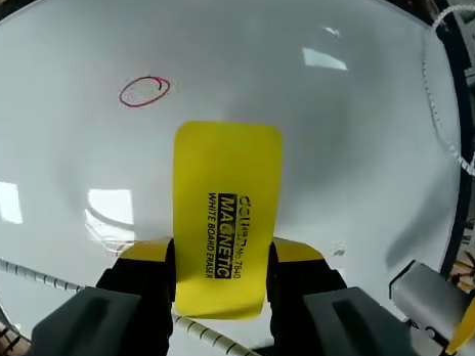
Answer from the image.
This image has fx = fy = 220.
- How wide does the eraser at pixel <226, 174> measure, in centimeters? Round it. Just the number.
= 4
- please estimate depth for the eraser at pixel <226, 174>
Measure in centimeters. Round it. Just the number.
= 9
